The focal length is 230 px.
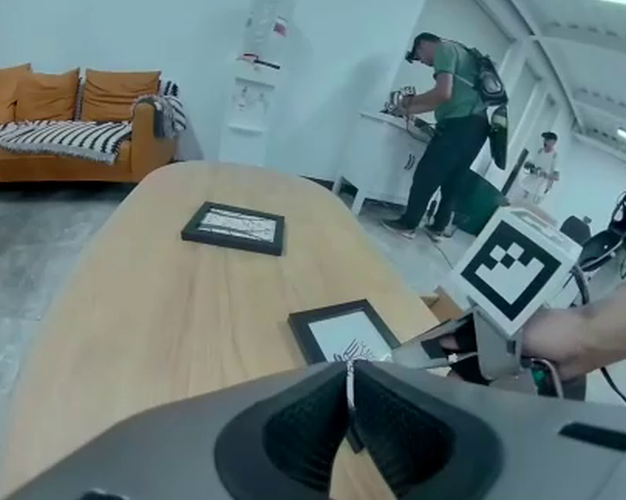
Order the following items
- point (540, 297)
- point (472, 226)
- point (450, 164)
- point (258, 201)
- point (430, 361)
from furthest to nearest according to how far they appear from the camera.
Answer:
point (472, 226)
point (450, 164)
point (258, 201)
point (430, 361)
point (540, 297)

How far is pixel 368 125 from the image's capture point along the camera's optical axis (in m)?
1.64

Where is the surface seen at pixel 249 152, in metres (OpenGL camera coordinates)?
(-0.421, 0.633, -1.451)

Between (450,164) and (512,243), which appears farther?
(450,164)

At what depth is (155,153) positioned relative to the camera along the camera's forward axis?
3.527 ft

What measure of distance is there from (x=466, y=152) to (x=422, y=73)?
3.523ft

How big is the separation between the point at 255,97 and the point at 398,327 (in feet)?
4.94

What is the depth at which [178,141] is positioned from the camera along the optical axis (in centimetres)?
153.1

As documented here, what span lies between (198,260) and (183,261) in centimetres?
2.1

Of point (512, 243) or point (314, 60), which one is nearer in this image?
point (512, 243)

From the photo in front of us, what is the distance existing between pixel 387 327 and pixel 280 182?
1.651ft

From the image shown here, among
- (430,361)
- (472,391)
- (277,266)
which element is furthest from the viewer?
(277,266)

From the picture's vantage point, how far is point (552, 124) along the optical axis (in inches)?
98.87

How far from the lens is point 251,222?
0.41 metres

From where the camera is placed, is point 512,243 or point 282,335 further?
point 282,335

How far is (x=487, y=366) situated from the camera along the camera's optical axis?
0.13 metres

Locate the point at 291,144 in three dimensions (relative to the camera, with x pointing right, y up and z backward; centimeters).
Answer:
(-19.0, 86.0, -181.5)

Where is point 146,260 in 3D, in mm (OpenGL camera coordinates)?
(-221, -13, -282)

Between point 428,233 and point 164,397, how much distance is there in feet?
7.04

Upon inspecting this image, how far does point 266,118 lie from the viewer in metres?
1.37

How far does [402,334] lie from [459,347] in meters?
0.12

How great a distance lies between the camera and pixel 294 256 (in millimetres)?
374

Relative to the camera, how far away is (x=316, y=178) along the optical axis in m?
2.07
